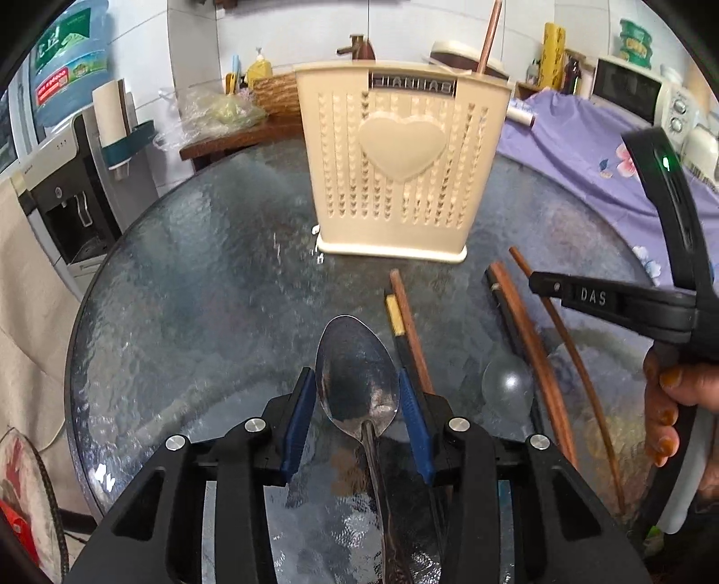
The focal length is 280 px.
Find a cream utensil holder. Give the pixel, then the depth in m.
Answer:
(399, 170), 0.173 m

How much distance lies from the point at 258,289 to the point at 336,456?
0.14 metres

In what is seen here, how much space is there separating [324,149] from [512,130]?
730mm

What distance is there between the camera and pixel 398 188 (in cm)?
18.6

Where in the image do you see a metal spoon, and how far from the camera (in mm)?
[357,382], 114 mm

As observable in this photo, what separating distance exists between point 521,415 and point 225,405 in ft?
0.60

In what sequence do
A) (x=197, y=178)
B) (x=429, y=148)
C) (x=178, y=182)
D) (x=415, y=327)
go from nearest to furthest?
(x=429, y=148)
(x=415, y=327)
(x=197, y=178)
(x=178, y=182)

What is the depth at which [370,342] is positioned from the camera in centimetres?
12.2

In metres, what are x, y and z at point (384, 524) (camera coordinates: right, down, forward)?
(0.011, 0.096, 0.091)

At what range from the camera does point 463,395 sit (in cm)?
15.4

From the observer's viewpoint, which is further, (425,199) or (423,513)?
(425,199)

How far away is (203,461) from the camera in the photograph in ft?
0.20

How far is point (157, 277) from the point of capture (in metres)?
0.22

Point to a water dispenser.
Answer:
[67, 202]

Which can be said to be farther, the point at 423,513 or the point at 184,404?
the point at 184,404

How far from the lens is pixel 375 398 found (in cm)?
11.2

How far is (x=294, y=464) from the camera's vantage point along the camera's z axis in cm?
7.1

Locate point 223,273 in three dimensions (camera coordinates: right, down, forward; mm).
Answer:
(-121, -25, 225)

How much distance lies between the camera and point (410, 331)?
0.18 metres

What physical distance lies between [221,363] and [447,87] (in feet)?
0.75
